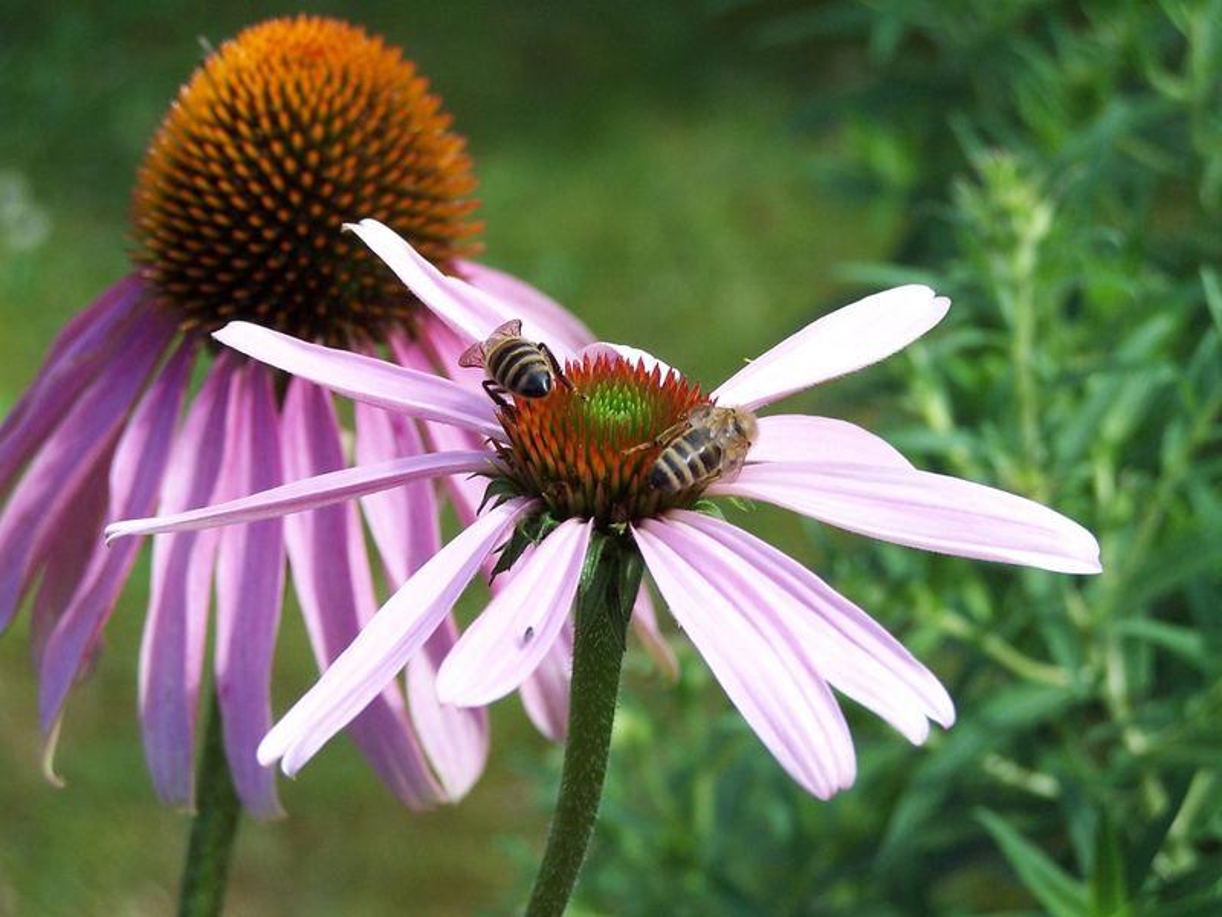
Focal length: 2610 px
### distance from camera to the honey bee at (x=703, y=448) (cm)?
About 24.6 centimetres from the camera.

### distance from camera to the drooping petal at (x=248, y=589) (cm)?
About 29.2 centimetres from the camera.

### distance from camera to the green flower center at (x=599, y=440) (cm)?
About 25.1 centimetres from the camera.

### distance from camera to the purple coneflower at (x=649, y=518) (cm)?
About 24.8 centimetres from the camera.

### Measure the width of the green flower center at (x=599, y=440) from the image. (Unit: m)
Something like 0.021 metres.

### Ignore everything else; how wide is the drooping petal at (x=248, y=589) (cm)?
Around 0.7 centimetres, I'd say.

